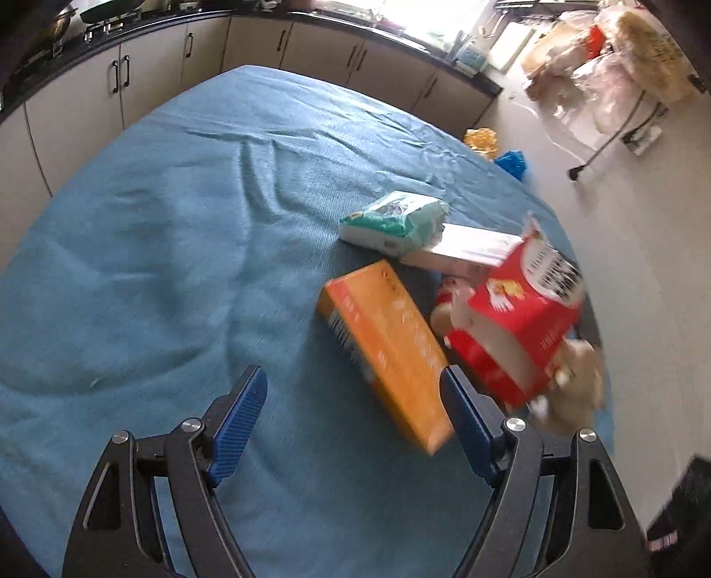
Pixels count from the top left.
The real-world distance between pixel column 210, row 206 and pixel column 464, row 205 is approximately 267mm.
The real-world distance between pixel column 330, row 74 and pixel column 487, row 125 is approximately 818mm.
The real-world distance between pixel column 229, row 122 and pixel column 304, row 320 is approximately 233mm.
From the viewpoint of this photo, pixel column 229, row 122 is 224mm away.
